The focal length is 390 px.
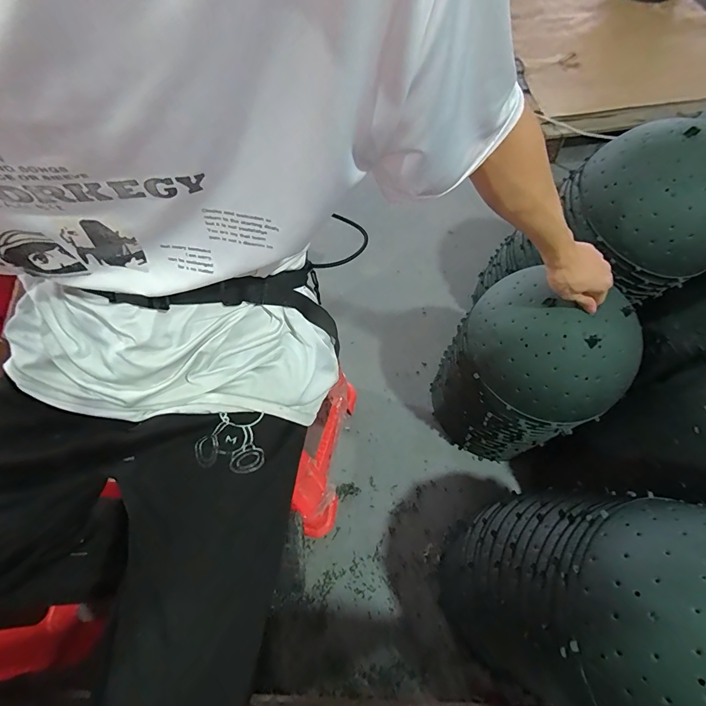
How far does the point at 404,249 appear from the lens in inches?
51.69

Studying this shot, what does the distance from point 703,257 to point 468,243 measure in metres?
0.71

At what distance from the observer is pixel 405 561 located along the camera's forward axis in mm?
899

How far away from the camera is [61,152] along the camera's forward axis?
0.696 ft

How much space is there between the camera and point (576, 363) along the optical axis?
616 millimetres

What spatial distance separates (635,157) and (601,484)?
60.4 centimetres

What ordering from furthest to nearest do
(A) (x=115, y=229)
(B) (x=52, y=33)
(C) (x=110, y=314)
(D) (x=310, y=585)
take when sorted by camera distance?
(D) (x=310, y=585)
(C) (x=110, y=314)
(A) (x=115, y=229)
(B) (x=52, y=33)

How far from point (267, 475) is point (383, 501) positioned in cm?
59.4

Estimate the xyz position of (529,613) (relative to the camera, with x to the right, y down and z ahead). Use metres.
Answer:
(0.237, 0.349, 0.524)

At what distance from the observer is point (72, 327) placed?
0.42 meters

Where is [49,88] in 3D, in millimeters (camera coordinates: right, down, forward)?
(-134, -117, 174)

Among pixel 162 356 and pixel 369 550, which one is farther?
pixel 369 550

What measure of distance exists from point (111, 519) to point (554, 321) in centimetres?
75.4

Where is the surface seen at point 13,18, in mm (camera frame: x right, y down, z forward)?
(-127, -125, 148)

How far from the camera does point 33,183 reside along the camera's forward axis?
0.23 meters

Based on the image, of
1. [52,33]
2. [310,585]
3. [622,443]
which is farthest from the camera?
[310,585]

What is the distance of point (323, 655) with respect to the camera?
2.715 ft

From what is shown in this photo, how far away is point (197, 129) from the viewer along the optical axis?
0.21m

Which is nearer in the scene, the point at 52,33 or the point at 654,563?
the point at 52,33

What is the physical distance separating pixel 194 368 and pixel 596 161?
81.6cm

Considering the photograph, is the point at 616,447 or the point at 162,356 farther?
the point at 616,447

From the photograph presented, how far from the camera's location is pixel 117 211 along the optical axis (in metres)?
0.27

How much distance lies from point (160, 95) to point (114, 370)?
11.93 inches
